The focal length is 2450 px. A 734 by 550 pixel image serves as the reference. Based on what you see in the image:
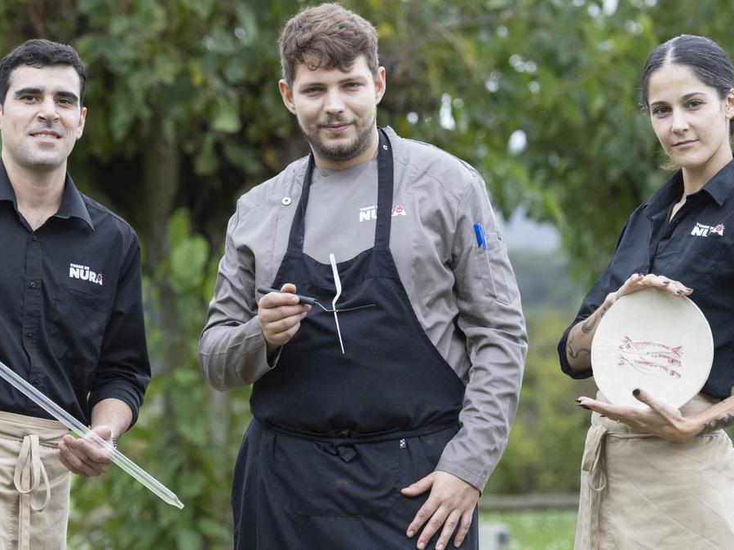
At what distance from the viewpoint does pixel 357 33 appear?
6.09 meters

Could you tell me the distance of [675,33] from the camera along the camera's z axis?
14132mm

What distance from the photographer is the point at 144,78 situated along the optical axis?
1058cm

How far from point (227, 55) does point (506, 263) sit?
5.07 meters

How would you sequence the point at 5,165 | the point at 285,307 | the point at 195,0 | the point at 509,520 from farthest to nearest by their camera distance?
1. the point at 509,520
2. the point at 195,0
3. the point at 5,165
4. the point at 285,307

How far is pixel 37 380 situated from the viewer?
6339 mm

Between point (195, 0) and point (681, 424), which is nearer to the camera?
point (681, 424)

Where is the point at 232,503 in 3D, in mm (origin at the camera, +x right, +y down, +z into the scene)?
(-357, 608, 6526)

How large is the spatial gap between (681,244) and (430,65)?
594 cm

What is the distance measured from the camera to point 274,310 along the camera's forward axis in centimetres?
567

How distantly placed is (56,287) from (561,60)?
7.32 metres

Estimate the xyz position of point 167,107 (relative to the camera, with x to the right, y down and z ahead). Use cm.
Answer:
(-90, -75, 1102)

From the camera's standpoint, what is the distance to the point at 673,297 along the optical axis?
231 inches

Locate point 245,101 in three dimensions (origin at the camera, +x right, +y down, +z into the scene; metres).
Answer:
(-0.58, -0.82, 11.65)

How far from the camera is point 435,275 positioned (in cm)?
597

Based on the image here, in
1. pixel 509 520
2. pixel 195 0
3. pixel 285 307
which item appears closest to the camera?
pixel 285 307

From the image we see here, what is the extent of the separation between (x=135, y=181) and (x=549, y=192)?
2.14 m

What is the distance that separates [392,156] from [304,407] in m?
0.71

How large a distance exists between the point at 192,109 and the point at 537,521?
37.4 feet

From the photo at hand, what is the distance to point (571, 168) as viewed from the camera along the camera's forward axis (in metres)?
15.0

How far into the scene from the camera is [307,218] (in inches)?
244

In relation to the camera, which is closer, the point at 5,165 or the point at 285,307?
the point at 285,307

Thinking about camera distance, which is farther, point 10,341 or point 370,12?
point 370,12
